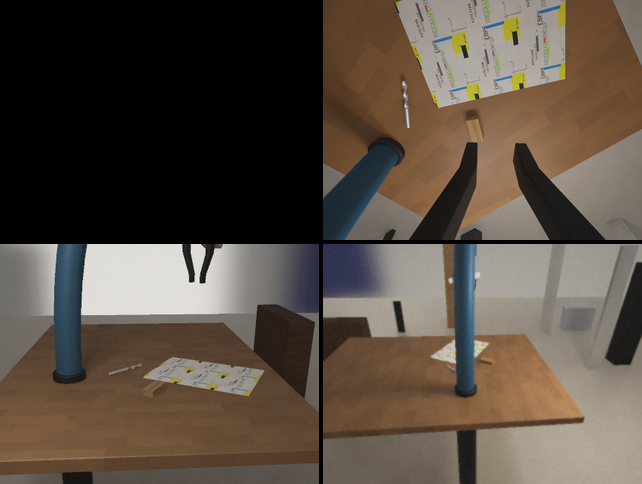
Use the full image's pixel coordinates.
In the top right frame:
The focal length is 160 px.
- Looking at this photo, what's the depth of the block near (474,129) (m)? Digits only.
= 0.385
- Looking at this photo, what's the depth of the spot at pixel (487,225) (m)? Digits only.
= 1.833
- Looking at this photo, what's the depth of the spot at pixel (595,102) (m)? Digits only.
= 0.369
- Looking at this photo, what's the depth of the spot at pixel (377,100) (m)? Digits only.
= 0.368
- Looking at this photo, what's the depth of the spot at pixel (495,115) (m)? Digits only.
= 0.387
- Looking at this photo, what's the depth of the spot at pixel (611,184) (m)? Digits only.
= 1.498
